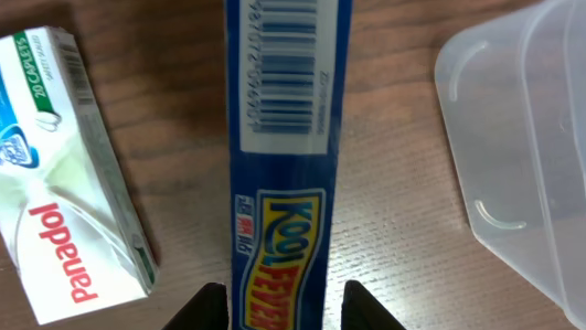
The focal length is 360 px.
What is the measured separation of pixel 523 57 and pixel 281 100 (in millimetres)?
166

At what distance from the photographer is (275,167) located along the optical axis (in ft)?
0.232

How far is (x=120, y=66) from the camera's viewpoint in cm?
16.3

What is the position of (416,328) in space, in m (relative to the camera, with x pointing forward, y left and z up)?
(0.207, -0.071, -0.094)

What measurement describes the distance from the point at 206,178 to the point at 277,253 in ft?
0.365

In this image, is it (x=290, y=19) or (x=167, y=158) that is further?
(x=167, y=158)

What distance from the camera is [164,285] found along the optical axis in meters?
0.185

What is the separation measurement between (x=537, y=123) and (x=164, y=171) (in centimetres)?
19.1

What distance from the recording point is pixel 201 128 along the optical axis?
0.564ft

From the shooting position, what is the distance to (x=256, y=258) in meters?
0.075

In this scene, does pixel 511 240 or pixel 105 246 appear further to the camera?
pixel 511 240

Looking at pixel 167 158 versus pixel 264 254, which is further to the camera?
pixel 167 158

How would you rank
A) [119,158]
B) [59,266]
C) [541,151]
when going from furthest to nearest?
[541,151]
[119,158]
[59,266]

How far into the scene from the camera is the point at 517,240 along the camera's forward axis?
0.200m

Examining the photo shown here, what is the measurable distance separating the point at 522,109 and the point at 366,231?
10.0cm

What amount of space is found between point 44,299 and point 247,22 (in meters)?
0.156

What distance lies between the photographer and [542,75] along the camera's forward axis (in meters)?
0.184

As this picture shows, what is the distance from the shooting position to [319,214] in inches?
2.92

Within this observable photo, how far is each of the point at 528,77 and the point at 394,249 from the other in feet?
0.359

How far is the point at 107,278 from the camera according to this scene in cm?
15.2

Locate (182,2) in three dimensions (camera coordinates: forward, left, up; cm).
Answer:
(16.0, 5.0, 7.3)

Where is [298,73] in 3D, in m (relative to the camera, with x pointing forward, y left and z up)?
(0.068, -0.001, 0.017)

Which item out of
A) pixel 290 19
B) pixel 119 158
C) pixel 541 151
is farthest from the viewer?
pixel 541 151
